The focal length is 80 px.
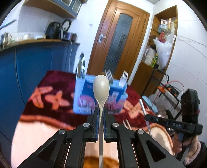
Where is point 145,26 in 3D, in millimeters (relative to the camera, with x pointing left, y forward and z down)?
(-855, 1014, -1190)

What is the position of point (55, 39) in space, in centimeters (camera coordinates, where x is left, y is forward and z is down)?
(63.5, 79.7, -67.2)

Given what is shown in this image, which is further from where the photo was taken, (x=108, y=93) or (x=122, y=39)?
(x=122, y=39)

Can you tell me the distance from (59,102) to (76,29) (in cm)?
151.7

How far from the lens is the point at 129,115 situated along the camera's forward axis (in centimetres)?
30.0

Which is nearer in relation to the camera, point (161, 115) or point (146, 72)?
point (161, 115)

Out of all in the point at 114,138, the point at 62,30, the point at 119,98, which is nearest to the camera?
the point at 114,138

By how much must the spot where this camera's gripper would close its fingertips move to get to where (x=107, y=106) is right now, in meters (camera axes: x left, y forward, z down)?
(-0.018, 0.120, 0.022)

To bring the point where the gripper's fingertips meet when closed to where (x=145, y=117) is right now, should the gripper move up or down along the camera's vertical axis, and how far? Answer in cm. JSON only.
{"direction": "down", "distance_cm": 4.2}

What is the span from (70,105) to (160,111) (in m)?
0.636

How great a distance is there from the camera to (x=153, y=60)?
0.963 m

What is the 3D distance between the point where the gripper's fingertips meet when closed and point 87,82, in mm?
93

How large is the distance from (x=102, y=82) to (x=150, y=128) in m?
0.295

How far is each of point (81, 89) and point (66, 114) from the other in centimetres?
9.6

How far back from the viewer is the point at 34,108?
0.189 metres

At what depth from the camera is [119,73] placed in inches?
60.17

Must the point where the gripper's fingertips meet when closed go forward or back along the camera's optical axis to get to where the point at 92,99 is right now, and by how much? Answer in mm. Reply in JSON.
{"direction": "forward", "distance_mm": 95}

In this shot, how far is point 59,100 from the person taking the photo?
26.8cm

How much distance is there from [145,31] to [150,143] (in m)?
1.722

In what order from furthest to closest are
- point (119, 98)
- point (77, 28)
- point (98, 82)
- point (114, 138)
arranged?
point (77, 28), point (119, 98), point (98, 82), point (114, 138)

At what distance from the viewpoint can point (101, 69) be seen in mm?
1512

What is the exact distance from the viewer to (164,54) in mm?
544

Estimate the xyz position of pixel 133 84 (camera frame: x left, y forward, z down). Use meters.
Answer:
(-0.568, 1.329, -0.059)

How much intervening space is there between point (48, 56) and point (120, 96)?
31.57 inches

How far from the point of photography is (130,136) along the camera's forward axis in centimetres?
6.4

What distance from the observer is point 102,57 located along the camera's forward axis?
139.7cm

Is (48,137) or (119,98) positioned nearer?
(48,137)
